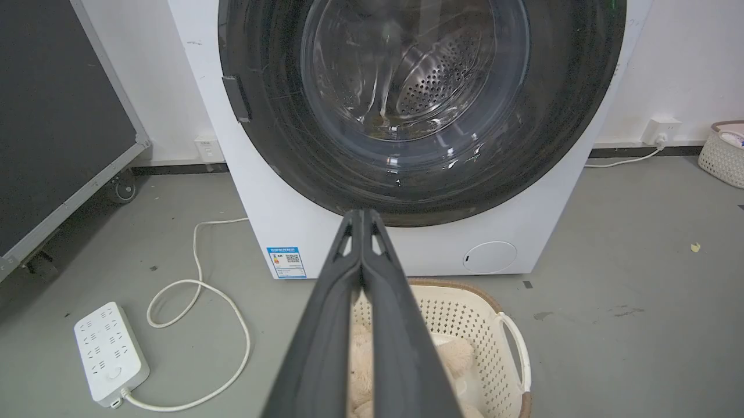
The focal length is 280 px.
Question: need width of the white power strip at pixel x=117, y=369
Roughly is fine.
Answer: I'd say 4 in.

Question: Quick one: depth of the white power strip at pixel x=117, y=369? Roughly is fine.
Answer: About 21 in from the camera.

